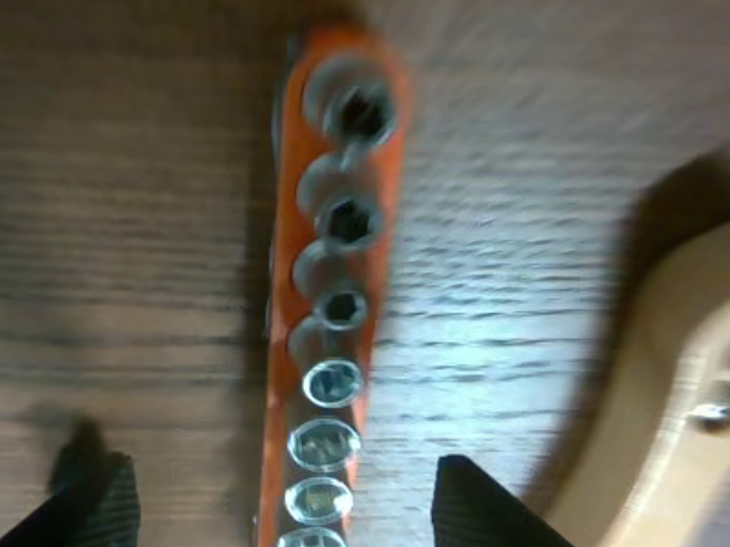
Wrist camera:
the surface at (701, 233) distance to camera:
4.4 inches
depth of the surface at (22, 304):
3.7 inches
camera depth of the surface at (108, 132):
3.3 inches
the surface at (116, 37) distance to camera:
3.1 inches
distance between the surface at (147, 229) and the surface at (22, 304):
1.0 inches
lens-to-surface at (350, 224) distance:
3.3 inches
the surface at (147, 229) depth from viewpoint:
3.7 inches
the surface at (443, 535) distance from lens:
3.6 inches
